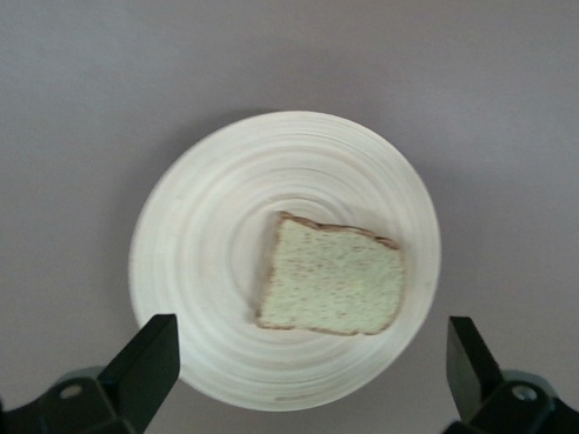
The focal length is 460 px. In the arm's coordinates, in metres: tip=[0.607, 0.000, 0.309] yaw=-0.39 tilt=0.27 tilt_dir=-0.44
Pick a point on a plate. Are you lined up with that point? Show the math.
Plate: pixel (208, 235)
Where the gripper would land: (250, 205)
Offset right in the picture: about -0.042 m
Offset up in the picture: about -0.027 m
Picture right, in the arm's axes = (cos(yaw), sin(yaw)) = (cos(-0.39), sin(-0.39)) = (0.925, -0.380)
Picture up, in the arm's axes = (-sin(yaw), cos(yaw)) = (0.380, 0.925)
Move = offset right * picture right + offset up * picture up = -0.042 * (0.925, -0.380) + (-0.027) * (0.380, 0.925) = (-0.049, -0.009) m
Goal = tip + move = (0.607, 0.000) + (-0.049, -0.009) = (0.558, -0.009) m
Length of the move = sqrt((-0.049)^2 + (-0.009)^2) = 0.050 m
Lined up (within 0.02 m)? 0.050 >= 0.02, so no
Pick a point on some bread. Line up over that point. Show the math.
Bread: pixel (332, 276)
Where the gripper would land: (250, 205)
Offset right in the picture: about 0.078 m
Offset up in the picture: about -0.077 m
Picture right, in the arm's axes = (cos(yaw), sin(yaw)) = (cos(-0.39), sin(-0.39)) = (0.925, -0.380)
Picture up, in the arm's axes = (-sin(yaw), cos(yaw)) = (0.380, 0.925)
Move = offset right * picture right + offset up * picture up = 0.078 * (0.925, -0.380) + (-0.077) * (0.380, 0.925) = (0.043, -0.101) m
Goal = tip + move = (0.607, 0.000) + (0.043, -0.101) = (0.650, -0.101) m
Length of the move = sqrt(0.043^2 + (-0.101)^2) = 0.110 m
Lined up before moving (within 0.02 m)? 0.110 >= 0.02, so no
